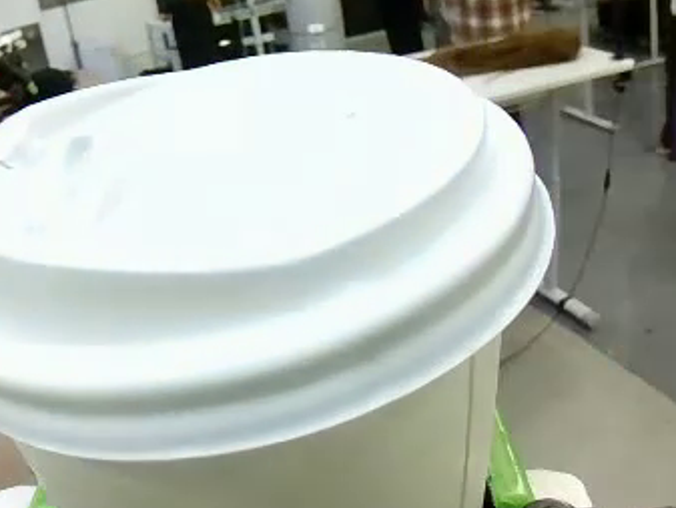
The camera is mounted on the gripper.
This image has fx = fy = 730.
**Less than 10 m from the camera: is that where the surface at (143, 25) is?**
yes

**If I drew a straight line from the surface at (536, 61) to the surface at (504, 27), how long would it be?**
~0.48 m

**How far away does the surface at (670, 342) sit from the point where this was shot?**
~2.25 m

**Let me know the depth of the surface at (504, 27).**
~2.47 m

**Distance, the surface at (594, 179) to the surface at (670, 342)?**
~1.35 m

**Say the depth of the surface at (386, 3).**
~4.47 m

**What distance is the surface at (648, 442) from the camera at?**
~1.85 m

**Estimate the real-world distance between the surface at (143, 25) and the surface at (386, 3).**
~2.61 m

